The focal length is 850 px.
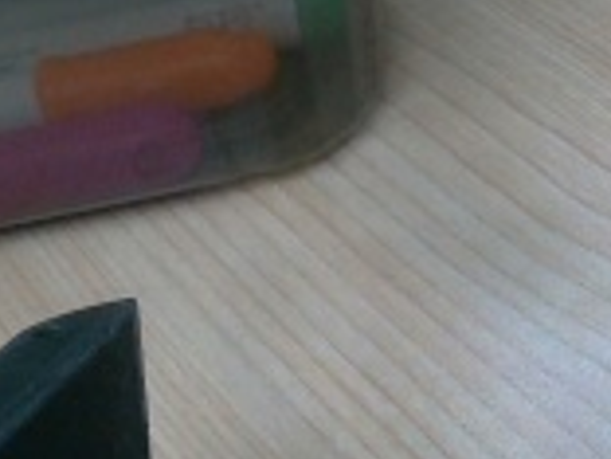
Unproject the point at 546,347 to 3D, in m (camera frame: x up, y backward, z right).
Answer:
(-0.020, -0.142, 0.042)

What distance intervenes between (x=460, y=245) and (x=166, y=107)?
2.48 inches

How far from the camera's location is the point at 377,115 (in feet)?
0.61

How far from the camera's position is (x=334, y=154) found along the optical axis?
181 mm

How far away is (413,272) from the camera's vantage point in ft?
0.52

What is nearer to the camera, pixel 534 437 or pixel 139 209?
pixel 534 437

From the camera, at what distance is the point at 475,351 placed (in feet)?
0.47

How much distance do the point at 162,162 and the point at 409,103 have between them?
5.4cm

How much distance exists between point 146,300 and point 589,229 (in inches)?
3.33

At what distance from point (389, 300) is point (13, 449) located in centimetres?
9.3

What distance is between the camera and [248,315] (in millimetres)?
159

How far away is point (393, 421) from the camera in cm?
13.9

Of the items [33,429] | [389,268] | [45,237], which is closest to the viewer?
[33,429]

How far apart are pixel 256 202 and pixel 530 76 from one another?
6.6cm

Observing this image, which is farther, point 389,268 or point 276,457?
point 389,268

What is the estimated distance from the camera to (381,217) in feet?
0.55

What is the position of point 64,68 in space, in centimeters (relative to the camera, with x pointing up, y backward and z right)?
(3.1, -17.8, -4.7)

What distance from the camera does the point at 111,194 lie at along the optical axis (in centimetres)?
17.5

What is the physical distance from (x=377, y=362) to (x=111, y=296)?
0.06 metres

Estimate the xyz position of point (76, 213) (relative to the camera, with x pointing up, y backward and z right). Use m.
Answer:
(0.003, -0.184, -0.047)

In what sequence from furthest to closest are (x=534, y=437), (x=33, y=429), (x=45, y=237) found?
(x=45, y=237), (x=534, y=437), (x=33, y=429)

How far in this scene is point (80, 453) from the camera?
7.9cm

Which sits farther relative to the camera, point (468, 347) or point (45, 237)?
point (45, 237)
